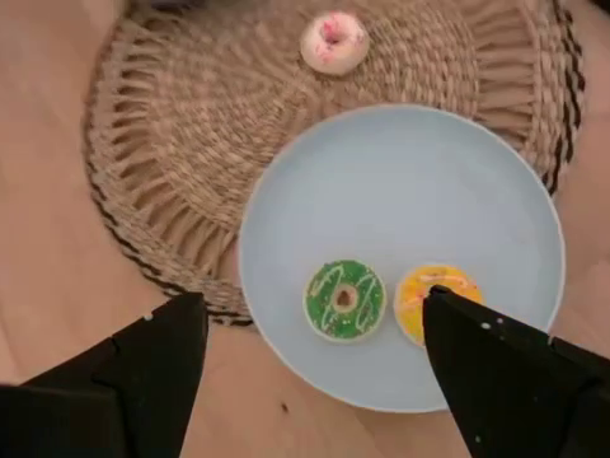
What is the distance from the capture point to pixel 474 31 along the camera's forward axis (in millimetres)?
305

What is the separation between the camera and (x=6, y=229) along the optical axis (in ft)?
1.06

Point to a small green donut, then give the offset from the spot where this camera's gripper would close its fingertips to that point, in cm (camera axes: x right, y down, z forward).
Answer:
(343,302), offset (1.9, 2.3, 13.2)

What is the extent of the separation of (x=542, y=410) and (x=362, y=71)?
0.923 ft

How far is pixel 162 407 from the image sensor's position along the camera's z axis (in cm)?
7.1

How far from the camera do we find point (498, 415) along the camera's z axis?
0.08 meters

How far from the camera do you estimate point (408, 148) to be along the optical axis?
276 mm

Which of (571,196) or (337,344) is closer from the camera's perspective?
(337,344)

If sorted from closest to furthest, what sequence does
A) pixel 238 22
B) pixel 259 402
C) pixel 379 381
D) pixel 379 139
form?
1. pixel 379 381
2. pixel 259 402
3. pixel 379 139
4. pixel 238 22

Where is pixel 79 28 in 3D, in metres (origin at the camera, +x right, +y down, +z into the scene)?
(-0.214, -0.190, 0.374)

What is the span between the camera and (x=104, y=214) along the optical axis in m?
0.31

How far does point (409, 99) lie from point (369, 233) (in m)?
0.10

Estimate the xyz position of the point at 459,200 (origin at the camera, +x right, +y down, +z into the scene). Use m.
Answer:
(0.095, -0.018, 0.263)

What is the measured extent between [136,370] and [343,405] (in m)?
0.21

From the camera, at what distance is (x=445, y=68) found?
11.80 inches

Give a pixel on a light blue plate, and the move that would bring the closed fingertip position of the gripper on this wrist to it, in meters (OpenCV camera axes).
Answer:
[400,178], offset (0.060, -0.052, 0.166)

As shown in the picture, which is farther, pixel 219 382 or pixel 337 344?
pixel 219 382

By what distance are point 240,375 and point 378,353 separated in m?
0.09

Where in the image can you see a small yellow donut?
(413,304)

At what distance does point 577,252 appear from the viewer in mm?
255
